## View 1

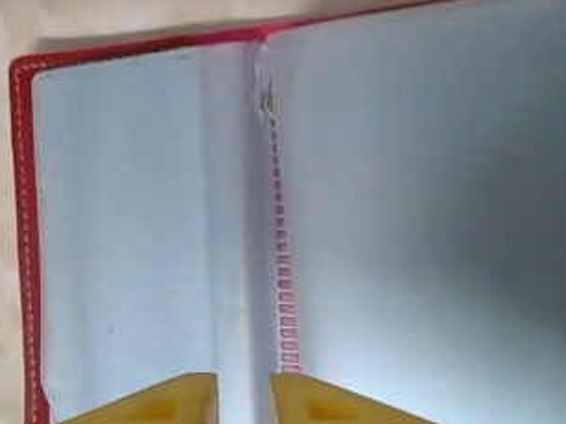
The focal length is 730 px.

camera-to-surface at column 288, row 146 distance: 130 millimeters.
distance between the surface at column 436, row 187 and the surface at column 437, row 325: 22 millimeters.
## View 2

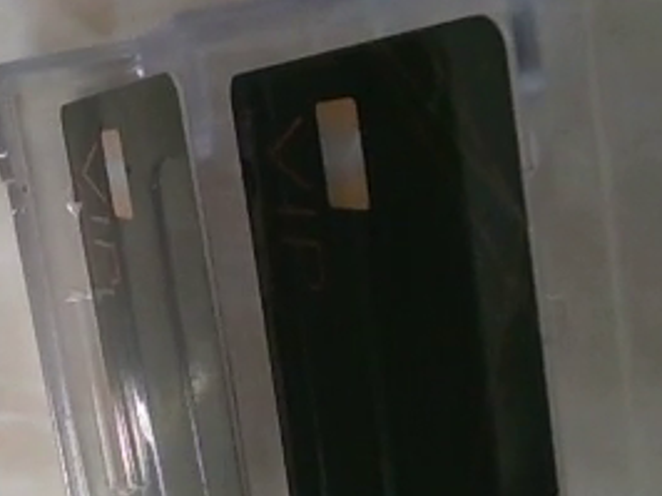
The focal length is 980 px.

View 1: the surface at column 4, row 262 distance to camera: 205 millimeters.
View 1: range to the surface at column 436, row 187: 115 millimeters.
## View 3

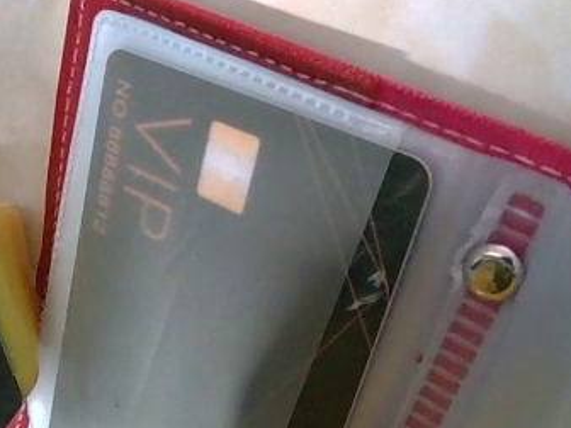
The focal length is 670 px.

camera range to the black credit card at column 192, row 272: 103 millimeters.
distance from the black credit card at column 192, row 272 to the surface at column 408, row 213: 36 millimeters.
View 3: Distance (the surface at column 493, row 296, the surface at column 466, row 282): 3 millimeters.
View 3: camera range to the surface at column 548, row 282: 78 millimeters.
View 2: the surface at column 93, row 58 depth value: 142 millimeters.
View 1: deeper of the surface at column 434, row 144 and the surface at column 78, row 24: The surface at column 78, row 24.
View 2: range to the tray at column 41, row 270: 146 millimeters.
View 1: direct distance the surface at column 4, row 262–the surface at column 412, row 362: 130 millimeters.
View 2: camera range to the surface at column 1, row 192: 143 millimeters.
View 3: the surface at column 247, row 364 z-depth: 99 millimeters.
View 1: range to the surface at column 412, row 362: 122 millimeters.
